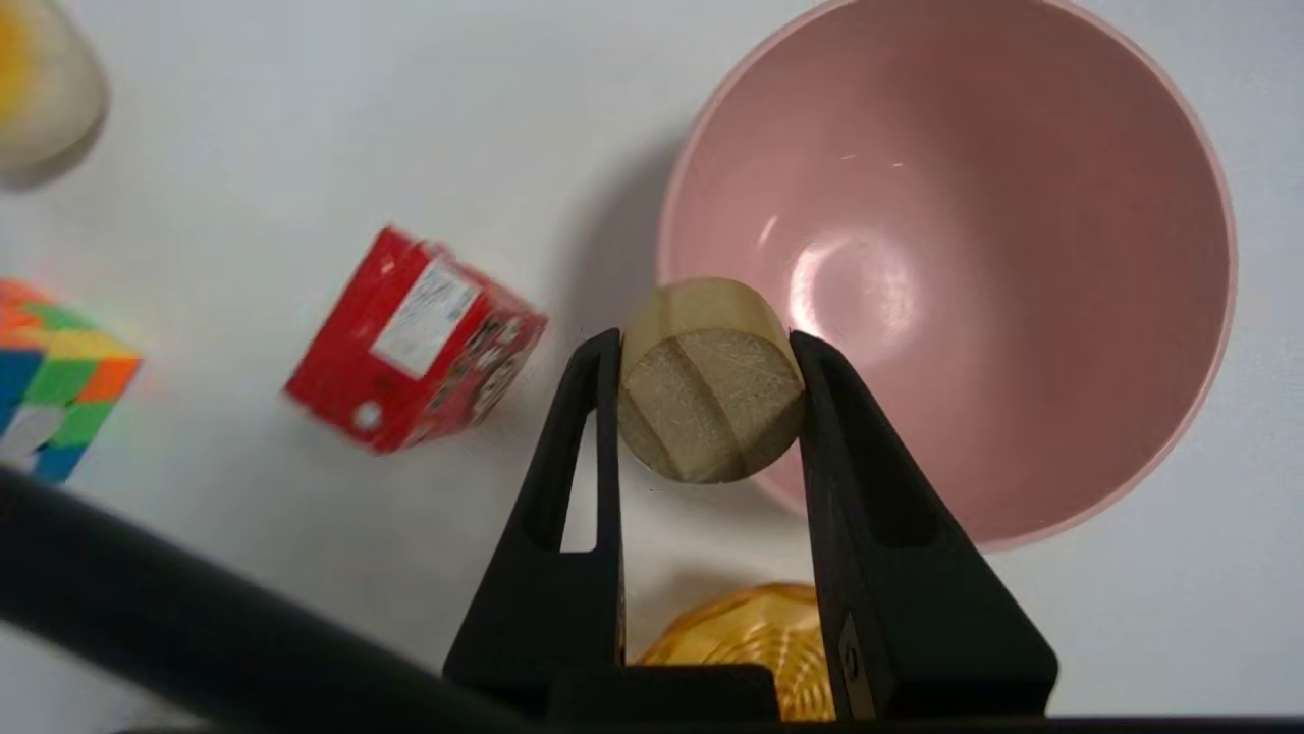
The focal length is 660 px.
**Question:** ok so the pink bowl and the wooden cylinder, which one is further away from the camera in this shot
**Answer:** I'd go with the pink bowl.

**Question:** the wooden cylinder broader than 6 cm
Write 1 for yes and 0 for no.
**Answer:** 0

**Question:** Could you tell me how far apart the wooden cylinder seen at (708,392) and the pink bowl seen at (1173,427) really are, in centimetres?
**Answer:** About 13.8 cm apart.

